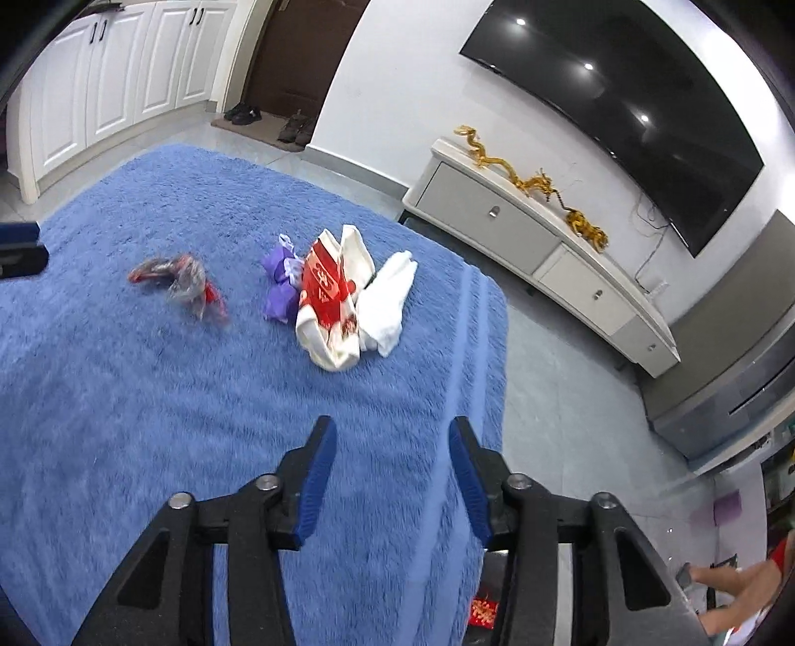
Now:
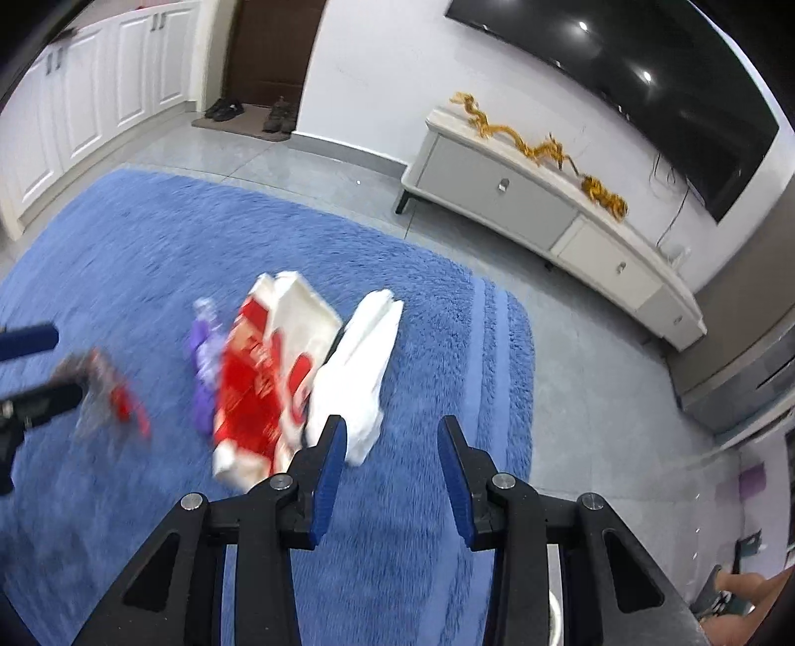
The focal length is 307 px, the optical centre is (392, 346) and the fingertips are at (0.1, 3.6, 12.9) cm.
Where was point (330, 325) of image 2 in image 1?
[368, 267]
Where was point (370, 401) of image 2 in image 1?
[397, 310]
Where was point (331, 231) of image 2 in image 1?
[363, 217]
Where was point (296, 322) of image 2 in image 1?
[350, 257]
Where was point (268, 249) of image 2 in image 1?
[319, 220]
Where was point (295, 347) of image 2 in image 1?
[349, 273]
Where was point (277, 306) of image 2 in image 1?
[343, 242]
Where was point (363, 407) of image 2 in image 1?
[393, 312]
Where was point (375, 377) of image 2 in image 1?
[400, 298]
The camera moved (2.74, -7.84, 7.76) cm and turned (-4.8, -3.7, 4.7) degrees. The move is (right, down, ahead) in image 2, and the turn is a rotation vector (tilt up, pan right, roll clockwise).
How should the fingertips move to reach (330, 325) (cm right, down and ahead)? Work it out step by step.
In image 1: (368, 267)
Lens distortion: small
Without the rotation = (368, 267) rotated by (4.8, 3.7, -4.7) degrees = (380, 241)
Disparity in y = 241 - 325 = -84 px
Pixels from centre = 241 - 346 = -105 px
Depth = (focal length × move down - pixels from centre × move ahead) / disparity = (307 × (-7.84) - (-105) × 7.76) / (-84) = (-2406.88 - (-814.8)) / (-84) = -1592.08 / (-84) = 19.0 cm
Right of the camera = (x - centre x) × depth / focal length = (330 - 392) × 19.0 / 307 = -3.8 cm
Down from the camera = (y - centre y) × depth / focal length = (325 - 346) × 19.0 / 307 = -1.3 cm
From the fingertips = (right, down, depth) - fingertips = (-3.8, -1.3, 19.0) - (0.1, 3.6, 12.9) = (-3.9, -4.9, 6.1) cm
If I closed now, would that point be between the fingertips? no
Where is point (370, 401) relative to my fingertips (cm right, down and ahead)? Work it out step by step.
In image 1: (397, 310)
Lens distortion: small
Without the rotation = (397, 310) rotated by (4.8, 3.7, -4.7) degrees = (413, 282)
Disparity in y = 282 - 401 = -119 px
Pixels from centre = 282 - 346 = -64 px
Depth = (focal length × move down - pixels from centre × move ahead) / disparity = (307 × (-7.84) - (-64) × 7.76) / (-119) = (-2406.88 - (-496.64)) / (-119) = -1910.24 / (-119) = 16.1 cm
Right of the camera = (x - centre x) × depth / focal length = (370 - 392) × 16.1 / 307 = -1.2 cm
Down from the camera = (y - centre y) × depth / focal length = (401 - 346) × 16.1 / 307 = 2.9 cm
From the fingertips = (right, down, depth) - fingertips = (-1.2, 2.9, 16.1) - (0.1, 3.6, 12.9) = (-1.3, -0.7, 3.2) cm
If I closed now, would that point be between the fingertips? no
